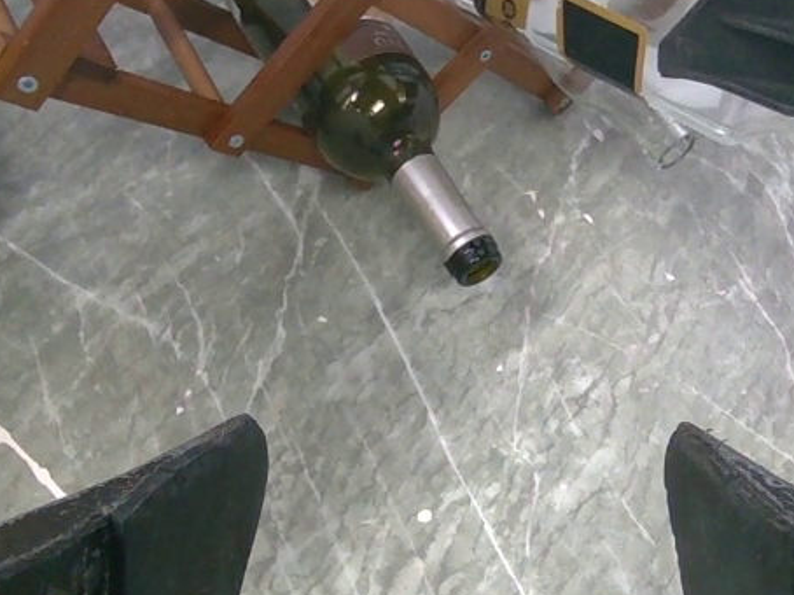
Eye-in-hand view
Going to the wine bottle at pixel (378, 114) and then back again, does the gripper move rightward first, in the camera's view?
no
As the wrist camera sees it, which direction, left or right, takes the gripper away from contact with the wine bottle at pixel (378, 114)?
right
